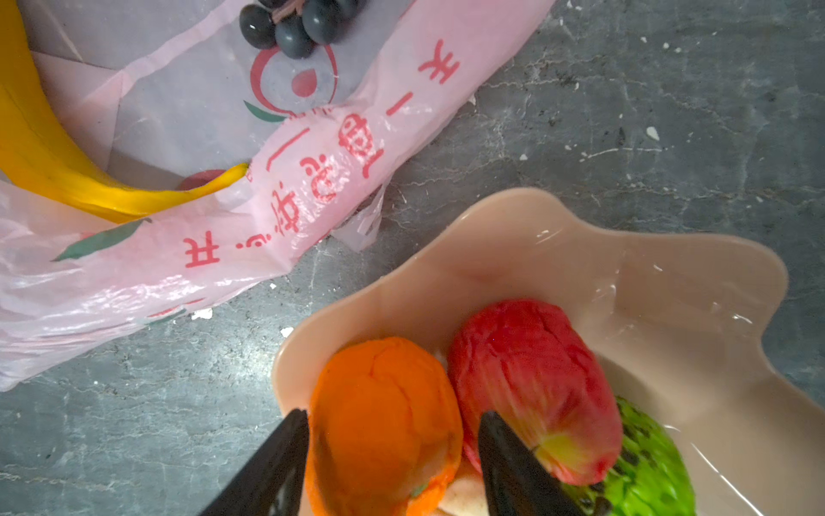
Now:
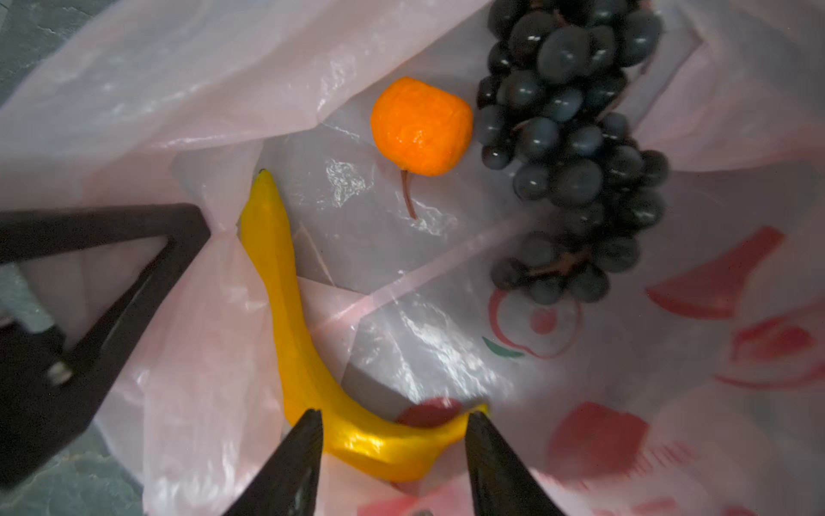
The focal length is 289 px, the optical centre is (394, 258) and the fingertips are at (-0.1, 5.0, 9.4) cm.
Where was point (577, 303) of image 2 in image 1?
[330, 56]
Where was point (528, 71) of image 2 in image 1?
out of view
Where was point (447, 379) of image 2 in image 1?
[213, 151]
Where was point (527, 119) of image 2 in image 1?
out of view
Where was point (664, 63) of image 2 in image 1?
out of view
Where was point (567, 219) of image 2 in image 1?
out of view
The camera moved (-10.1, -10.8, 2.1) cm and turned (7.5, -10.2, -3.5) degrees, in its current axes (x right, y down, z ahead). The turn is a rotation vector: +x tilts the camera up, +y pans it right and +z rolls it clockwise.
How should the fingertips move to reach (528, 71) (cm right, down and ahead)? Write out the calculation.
In image 1: out of view, so can't triangulate
Depth ~ 12.6 cm
Right of the camera ~ 5.9 cm
Down from the camera ~ -7.7 cm
Offset = (right, down, depth) - fingertips = (5.9, -7.7, 12.6) - (-0.1, 5.0, 9.4) = (6.0, -12.7, 3.2) cm
Between the fingers? no
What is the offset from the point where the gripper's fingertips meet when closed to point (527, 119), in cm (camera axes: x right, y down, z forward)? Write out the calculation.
In image 1: out of view, so can't triangulate
Depth ~ 14.0 cm
Right of the camera ~ 6.5 cm
Down from the camera ~ -6.3 cm
Offset = (right, down, depth) - fingertips = (6.5, -6.3, 14.0) - (-0.1, 5.0, 9.4) = (6.6, -11.3, 4.6) cm
Between the fingers? no
